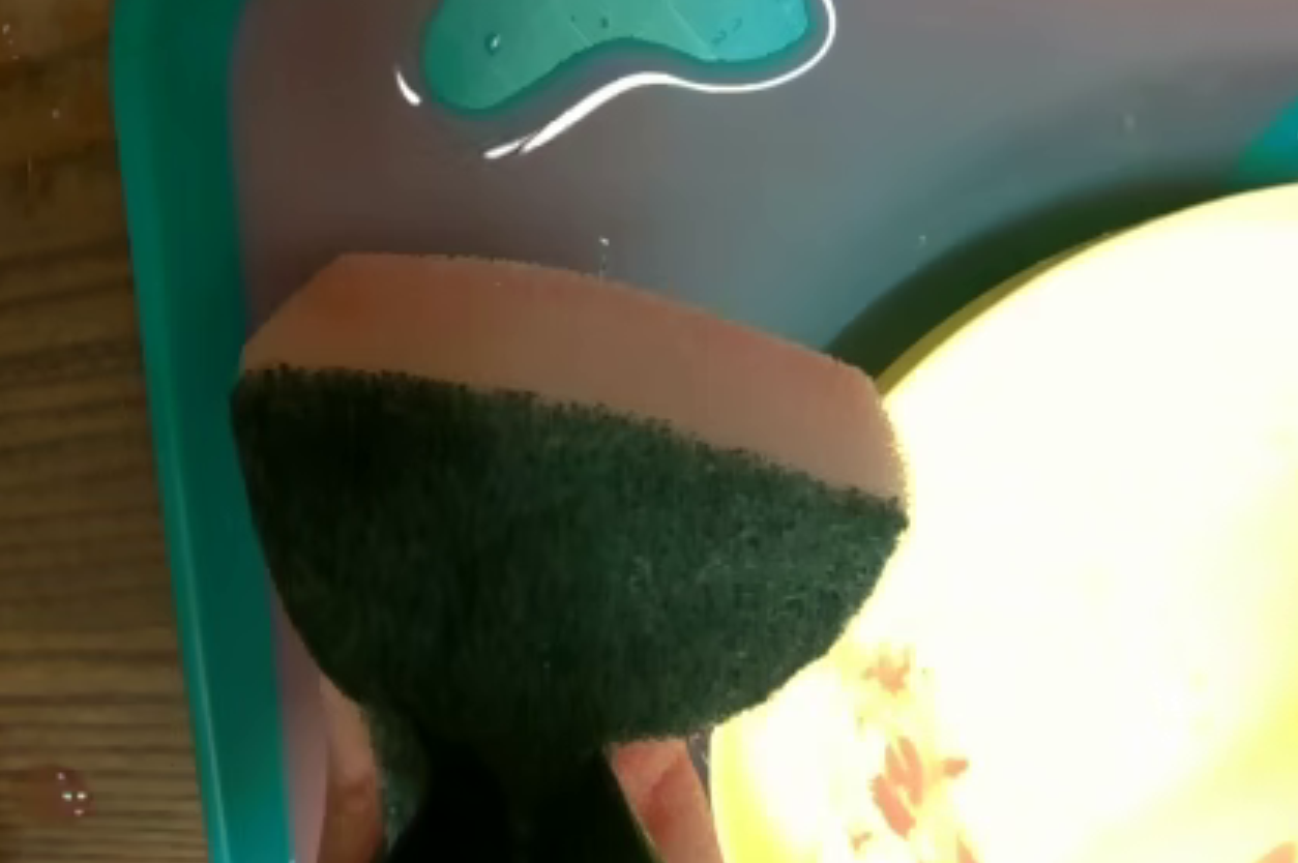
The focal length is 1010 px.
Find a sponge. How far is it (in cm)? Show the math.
Position in the image: (576, 479)
Endpoints: (293, 622), (846, 622)
Size in the image = 846 - 293 = 553 px
Real size ≈ 4.7 cm
Depth = focal length * real size / size in the image = 1010 * 4.7 / 553 = 8.6 cm
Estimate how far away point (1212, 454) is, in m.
0.187
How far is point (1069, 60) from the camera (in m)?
0.162
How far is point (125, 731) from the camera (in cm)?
19.3
